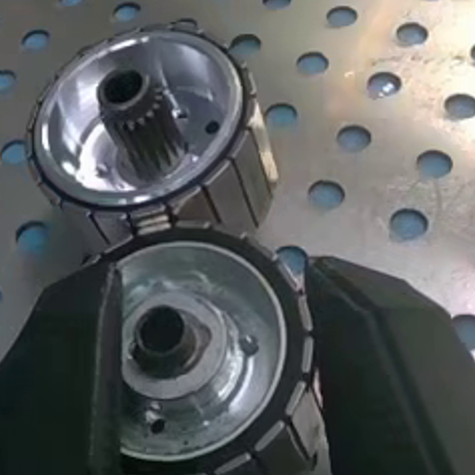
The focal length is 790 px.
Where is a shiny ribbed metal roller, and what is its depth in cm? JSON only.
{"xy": [145, 133], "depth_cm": 11.7}
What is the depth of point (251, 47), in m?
0.172
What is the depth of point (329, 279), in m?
0.093
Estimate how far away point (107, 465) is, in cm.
7.1
